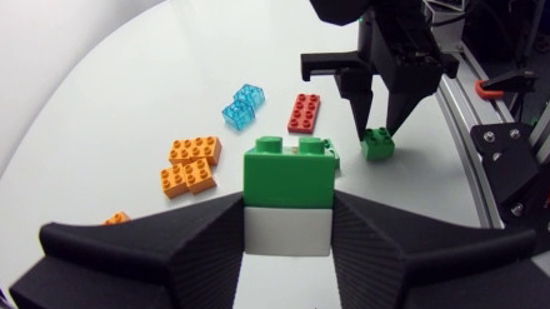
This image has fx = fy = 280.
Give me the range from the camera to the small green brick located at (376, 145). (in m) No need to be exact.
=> 0.29 meters.
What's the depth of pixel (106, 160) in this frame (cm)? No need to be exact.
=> 39 centimeters.
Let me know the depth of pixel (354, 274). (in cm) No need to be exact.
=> 7 centimeters.
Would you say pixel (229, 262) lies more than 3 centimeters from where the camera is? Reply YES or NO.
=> YES.
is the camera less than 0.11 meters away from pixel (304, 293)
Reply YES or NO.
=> NO.
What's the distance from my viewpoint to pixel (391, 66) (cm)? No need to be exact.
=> 18 centimeters.
